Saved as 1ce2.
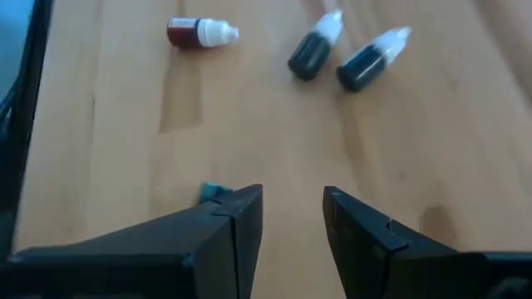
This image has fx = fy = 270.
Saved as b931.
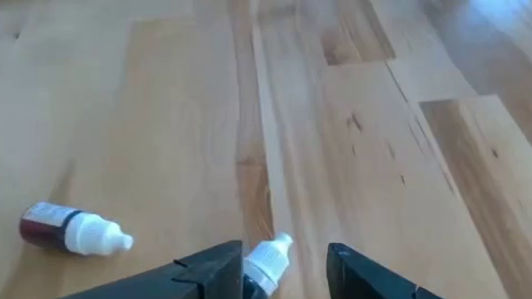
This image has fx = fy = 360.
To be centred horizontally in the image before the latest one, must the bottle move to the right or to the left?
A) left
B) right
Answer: A
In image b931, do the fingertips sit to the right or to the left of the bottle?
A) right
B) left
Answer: A
